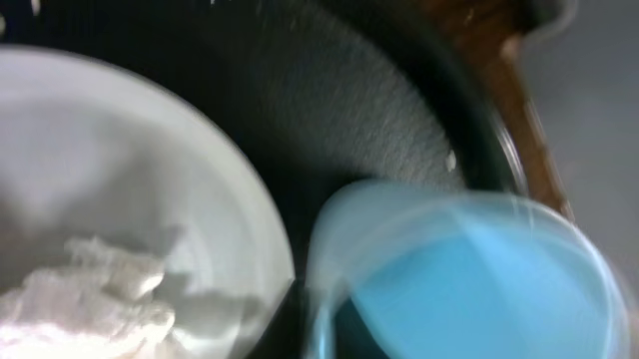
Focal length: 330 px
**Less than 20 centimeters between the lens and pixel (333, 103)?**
Yes.

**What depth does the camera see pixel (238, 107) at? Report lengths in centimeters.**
14.8

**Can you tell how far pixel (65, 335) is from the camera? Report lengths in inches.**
4.5

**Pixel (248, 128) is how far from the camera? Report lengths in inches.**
5.9

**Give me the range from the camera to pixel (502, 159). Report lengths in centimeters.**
15.3

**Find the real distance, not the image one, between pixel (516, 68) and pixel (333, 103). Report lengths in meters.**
0.099

